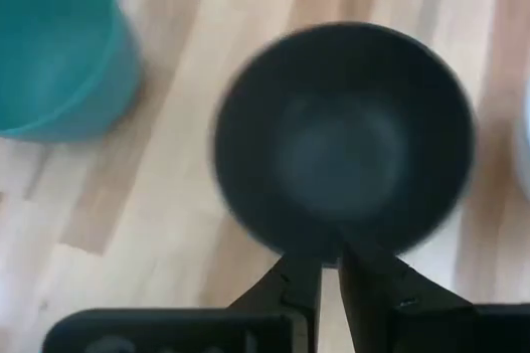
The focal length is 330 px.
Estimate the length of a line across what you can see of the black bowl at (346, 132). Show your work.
True size ≈ 14.8 cm
Edges: (215, 165), (472, 118)
Apparent size = √((472 − 215)² + (165 − 118)²) = 261 px
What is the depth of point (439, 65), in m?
0.191
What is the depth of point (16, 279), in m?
0.269
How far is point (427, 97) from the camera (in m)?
0.205
